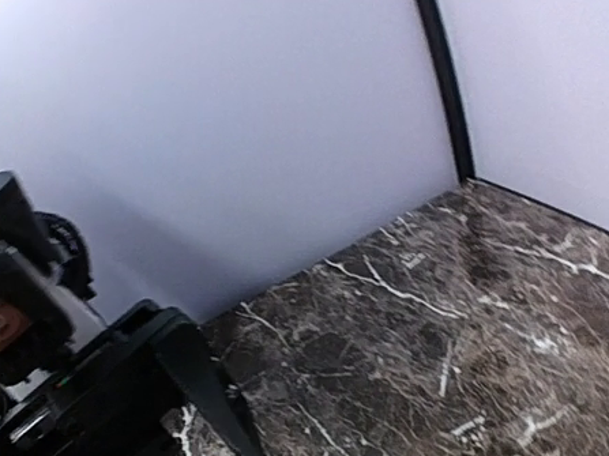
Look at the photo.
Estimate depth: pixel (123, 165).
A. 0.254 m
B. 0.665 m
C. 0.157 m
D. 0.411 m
B
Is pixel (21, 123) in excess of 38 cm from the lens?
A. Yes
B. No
A
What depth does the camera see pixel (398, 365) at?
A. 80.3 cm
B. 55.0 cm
B
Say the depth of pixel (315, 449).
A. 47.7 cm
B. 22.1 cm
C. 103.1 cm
A
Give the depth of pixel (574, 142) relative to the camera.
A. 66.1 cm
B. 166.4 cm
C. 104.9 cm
A
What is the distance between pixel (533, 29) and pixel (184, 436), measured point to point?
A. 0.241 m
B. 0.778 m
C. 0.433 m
B
